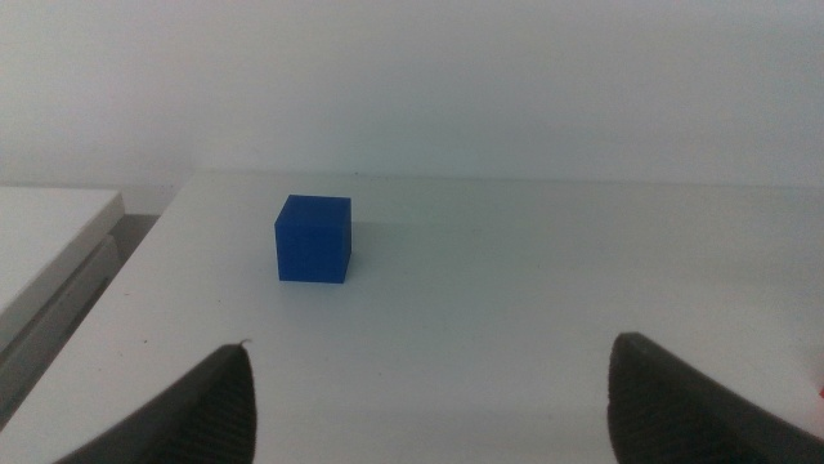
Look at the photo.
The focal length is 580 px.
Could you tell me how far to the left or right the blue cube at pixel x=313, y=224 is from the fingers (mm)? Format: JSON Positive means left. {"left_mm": 77}
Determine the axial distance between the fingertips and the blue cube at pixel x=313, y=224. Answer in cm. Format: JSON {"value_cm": 30.5}
